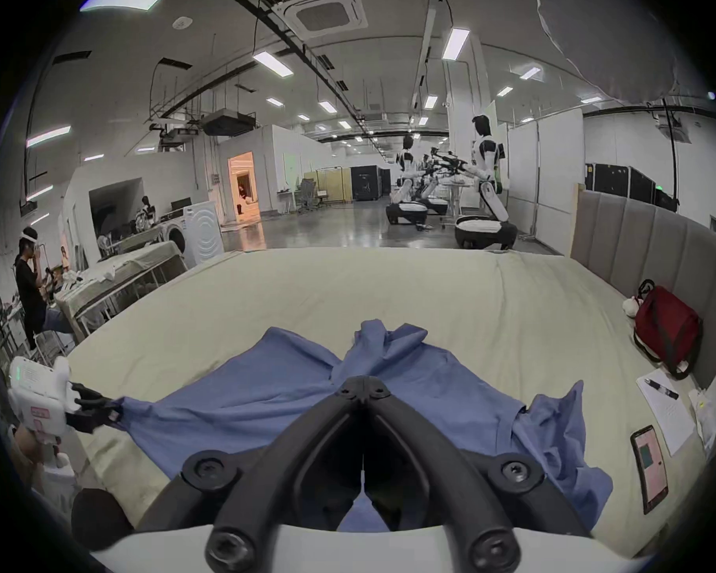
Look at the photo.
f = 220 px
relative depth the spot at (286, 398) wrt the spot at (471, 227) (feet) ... -6.0
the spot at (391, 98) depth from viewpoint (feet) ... 20.4
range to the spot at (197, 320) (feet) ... 1.7
